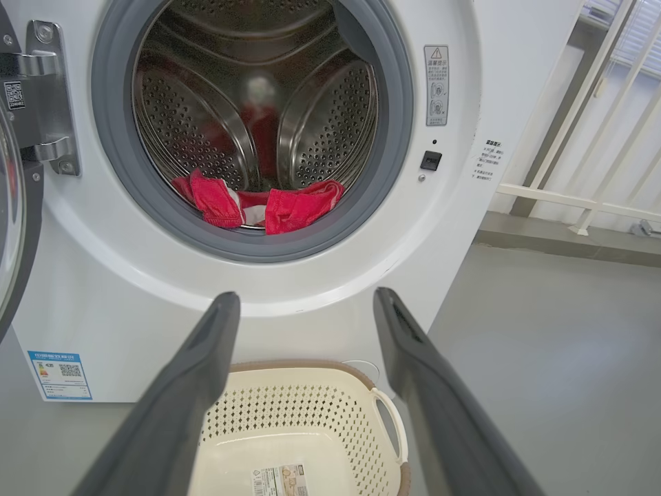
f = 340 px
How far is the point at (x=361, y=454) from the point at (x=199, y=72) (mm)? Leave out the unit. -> 648
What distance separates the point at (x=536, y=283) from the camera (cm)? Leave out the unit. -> 114.7
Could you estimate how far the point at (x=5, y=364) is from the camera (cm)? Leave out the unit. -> 51.9
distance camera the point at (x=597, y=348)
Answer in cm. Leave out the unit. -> 90.5
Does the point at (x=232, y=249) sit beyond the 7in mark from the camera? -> Yep
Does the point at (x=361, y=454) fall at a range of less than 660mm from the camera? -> Yep
